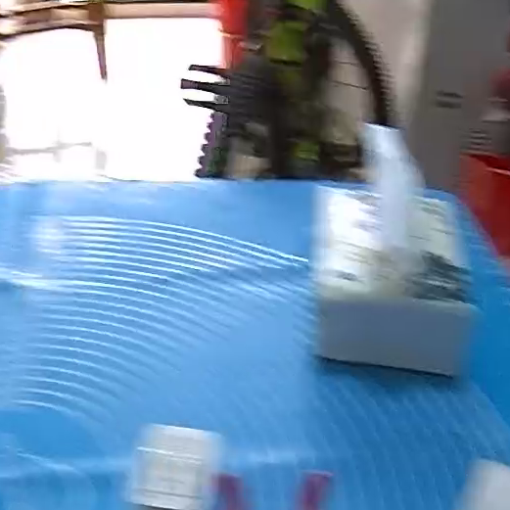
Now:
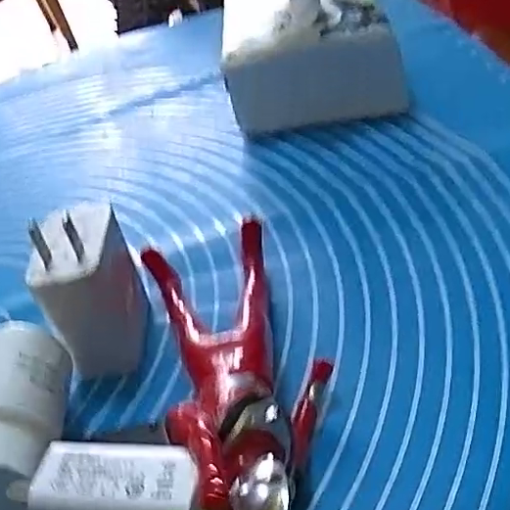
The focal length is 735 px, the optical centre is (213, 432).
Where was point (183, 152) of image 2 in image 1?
[258, 354]
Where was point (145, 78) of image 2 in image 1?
[224, 248]
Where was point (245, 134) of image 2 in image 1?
[315, 354]
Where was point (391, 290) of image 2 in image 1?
out of view
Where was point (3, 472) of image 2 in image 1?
out of view
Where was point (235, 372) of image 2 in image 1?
out of view
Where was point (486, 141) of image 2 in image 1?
out of view
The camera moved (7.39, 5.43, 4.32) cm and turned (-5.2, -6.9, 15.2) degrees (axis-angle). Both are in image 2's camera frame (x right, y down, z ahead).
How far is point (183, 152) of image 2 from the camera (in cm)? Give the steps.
In image 1: (258, 354)
Lens distortion: too large to triangulate
Depth by eye ≈ 37.6 cm
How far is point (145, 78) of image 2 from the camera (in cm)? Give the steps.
In image 1: (224, 248)
Lens distortion: too large to triangulate
Depth by eye ≈ 45.6 cm
